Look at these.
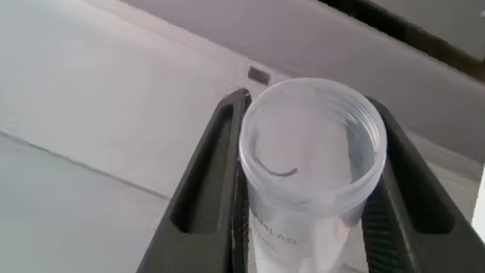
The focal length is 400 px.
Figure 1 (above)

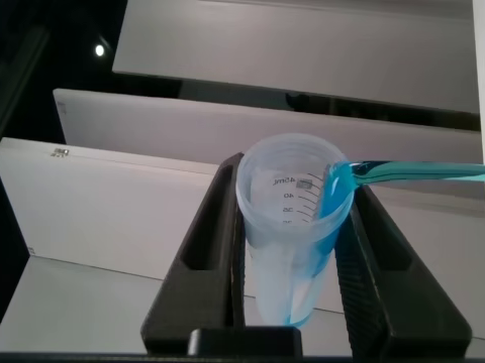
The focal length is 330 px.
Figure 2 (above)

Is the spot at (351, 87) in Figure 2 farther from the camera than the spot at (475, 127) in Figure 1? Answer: Yes
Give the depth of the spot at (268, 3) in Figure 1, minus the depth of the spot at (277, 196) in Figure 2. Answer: 0.840m
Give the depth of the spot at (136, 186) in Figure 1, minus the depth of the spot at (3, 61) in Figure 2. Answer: -1.316m
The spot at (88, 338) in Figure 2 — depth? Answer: Around 1.087m
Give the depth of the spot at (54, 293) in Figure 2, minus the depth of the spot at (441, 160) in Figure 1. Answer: 0.329m
